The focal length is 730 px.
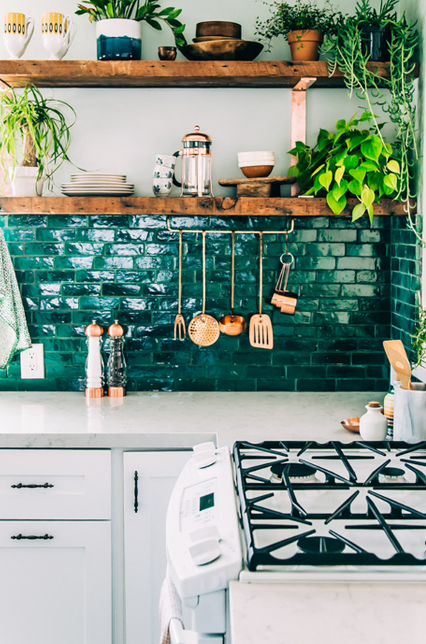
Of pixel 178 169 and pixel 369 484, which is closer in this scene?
pixel 369 484

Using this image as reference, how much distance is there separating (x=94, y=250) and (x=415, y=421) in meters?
1.42

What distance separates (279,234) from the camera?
2845 mm

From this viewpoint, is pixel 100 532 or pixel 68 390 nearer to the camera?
pixel 100 532

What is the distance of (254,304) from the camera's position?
2.87 meters

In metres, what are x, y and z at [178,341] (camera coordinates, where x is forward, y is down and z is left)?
(2.87, 0.08, 0.13)

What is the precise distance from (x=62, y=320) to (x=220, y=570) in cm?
173

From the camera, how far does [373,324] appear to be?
2.88 m

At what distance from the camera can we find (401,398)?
206 centimetres

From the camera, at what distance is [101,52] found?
253 centimetres

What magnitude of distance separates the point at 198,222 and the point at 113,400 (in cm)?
75

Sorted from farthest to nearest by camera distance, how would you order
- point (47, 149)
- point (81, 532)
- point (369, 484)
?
point (47, 149)
point (81, 532)
point (369, 484)

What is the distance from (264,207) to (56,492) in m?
1.17

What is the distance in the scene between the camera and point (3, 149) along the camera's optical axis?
275 cm

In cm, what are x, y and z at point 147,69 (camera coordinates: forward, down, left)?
(247, -87, 23)

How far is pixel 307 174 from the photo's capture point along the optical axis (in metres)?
2.58

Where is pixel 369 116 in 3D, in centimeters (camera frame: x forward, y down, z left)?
(251, -72, -55)

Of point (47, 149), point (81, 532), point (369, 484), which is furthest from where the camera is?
point (47, 149)

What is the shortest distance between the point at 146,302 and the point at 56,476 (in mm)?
819

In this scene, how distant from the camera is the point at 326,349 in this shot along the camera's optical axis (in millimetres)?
2886

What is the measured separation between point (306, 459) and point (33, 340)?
55.1 inches

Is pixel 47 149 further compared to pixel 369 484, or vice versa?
pixel 47 149

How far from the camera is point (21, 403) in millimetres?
2692
